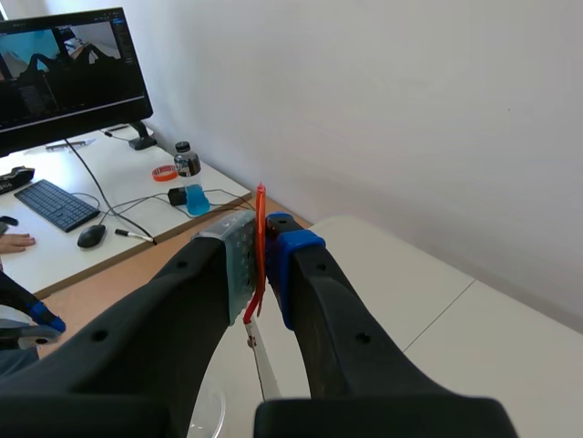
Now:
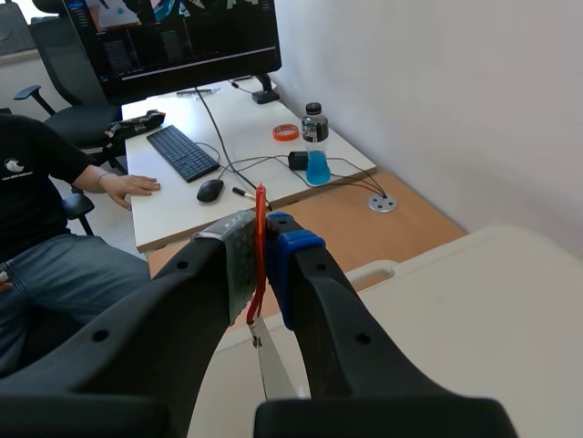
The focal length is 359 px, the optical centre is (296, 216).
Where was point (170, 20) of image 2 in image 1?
[28, 76]
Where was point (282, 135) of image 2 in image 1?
[162, 176]
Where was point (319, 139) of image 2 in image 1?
[192, 173]
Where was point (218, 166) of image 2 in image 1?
[98, 212]
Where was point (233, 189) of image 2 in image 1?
[116, 231]
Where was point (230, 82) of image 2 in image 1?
[103, 132]
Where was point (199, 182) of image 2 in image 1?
[79, 230]
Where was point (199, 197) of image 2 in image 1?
[79, 244]
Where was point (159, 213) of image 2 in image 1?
[37, 267]
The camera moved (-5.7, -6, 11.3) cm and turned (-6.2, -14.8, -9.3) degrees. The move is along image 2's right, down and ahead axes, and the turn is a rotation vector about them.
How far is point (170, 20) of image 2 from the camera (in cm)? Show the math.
Same point in image 1: (28, 76)
Lens distortion: too large to triangulate
Estimated depth ≈ 109.2 cm
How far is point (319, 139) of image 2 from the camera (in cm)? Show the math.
Same point in image 1: (192, 173)
Lens distortion: small
Without the rotation = (192, 173) rotated by (6.2, 14.8, 9.3) degrees = (297, 127)
Shift in x = 297 − 319 = -22 px
Pixels from centre = 297 − 296 = 1 px
Depth = (focal length × move right − pixels from centre × move ahead) / shift = (359 × (-5.7) − 1 × 11.3) / (-22) = (-2046.3 − 11.3) / (-22) = -2057.6 / (-22) = 93.5 cm
